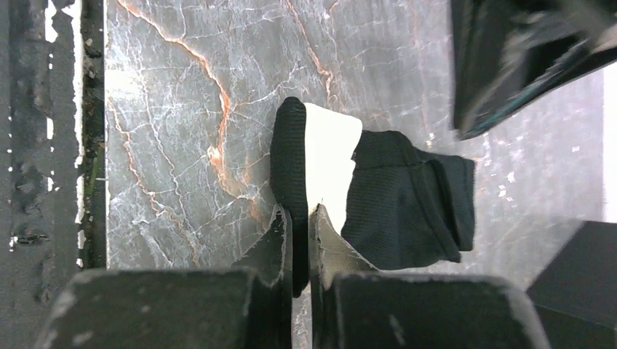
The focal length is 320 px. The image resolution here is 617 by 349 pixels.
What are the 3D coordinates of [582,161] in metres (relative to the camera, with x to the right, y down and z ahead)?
(0.398, -0.020, 0.450)

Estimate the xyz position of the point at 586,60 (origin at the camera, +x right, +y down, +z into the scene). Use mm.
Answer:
(107, -44, 119)

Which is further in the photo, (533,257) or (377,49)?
(533,257)

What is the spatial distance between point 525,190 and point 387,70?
242 mm

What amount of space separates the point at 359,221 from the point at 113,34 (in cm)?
15.2

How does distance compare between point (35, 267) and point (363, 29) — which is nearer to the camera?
point (35, 267)

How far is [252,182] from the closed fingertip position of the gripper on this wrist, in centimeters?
3.0

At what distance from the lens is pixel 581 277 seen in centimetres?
34.2

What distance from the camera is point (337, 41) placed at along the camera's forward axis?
0.614 ft

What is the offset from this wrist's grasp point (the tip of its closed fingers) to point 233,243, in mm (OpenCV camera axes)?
(-34, 16, 1)

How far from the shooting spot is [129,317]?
0.102 ft

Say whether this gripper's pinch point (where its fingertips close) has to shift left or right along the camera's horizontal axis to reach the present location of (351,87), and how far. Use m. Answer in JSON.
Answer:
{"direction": "right", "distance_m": 0.029}

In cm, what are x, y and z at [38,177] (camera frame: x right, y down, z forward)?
(-9.4, 0.1, 10.9)

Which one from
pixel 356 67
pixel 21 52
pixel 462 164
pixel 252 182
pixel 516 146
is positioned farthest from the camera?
pixel 516 146

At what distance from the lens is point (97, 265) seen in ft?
0.394

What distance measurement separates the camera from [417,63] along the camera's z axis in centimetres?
23.1

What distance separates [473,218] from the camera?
10.34 inches

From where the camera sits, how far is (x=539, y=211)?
36.2 centimetres

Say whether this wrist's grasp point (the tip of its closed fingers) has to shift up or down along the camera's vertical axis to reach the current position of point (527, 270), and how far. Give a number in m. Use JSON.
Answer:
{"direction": "down", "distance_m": 0.089}

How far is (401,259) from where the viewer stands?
21.3cm

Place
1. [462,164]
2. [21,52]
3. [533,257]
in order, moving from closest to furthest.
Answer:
1. [21,52]
2. [462,164]
3. [533,257]

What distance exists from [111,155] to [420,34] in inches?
8.59

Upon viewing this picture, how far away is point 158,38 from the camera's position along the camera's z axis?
0.432 ft

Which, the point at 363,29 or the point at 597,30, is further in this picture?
the point at 363,29

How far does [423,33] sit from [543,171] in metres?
0.257

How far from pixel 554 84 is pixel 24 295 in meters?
0.216
